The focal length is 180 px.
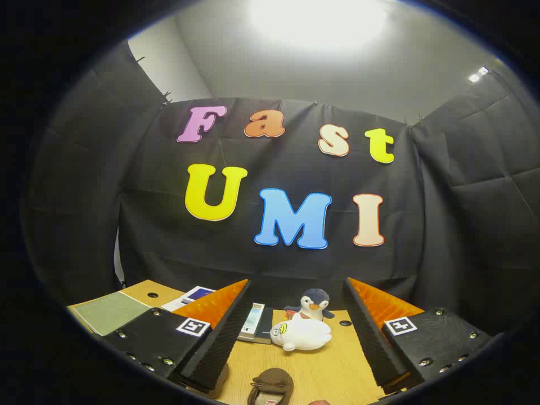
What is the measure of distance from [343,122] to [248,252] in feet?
3.351

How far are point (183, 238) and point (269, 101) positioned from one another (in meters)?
1.085

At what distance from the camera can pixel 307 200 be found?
88.4cm

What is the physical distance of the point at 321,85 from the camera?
6.331ft

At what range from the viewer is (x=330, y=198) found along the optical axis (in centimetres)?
87.2

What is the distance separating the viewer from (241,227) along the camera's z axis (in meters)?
0.900

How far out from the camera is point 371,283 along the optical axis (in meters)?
0.746

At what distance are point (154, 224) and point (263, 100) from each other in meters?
1.094

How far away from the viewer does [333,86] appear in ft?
6.229

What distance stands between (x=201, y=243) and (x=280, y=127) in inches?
33.38

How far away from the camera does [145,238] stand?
2.895 feet

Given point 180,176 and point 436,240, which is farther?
point 180,176

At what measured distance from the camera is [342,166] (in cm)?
90.6

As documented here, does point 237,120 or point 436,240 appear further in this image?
point 237,120

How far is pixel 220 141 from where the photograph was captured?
1001mm

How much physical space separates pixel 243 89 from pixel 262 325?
118.48 inches

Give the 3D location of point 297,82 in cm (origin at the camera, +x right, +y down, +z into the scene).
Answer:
(29.0, -187.8, 199.8)

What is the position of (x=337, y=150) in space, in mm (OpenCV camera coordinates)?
(359, -334, 931)

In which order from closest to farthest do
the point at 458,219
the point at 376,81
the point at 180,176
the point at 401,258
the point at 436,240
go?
the point at 458,219
the point at 436,240
the point at 401,258
the point at 180,176
the point at 376,81

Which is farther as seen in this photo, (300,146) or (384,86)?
(384,86)

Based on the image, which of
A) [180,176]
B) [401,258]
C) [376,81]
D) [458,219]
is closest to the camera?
[458,219]

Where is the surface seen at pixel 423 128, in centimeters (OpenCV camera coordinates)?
(93.3, -56.4, 76.8)

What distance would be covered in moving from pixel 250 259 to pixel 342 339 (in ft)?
1.937
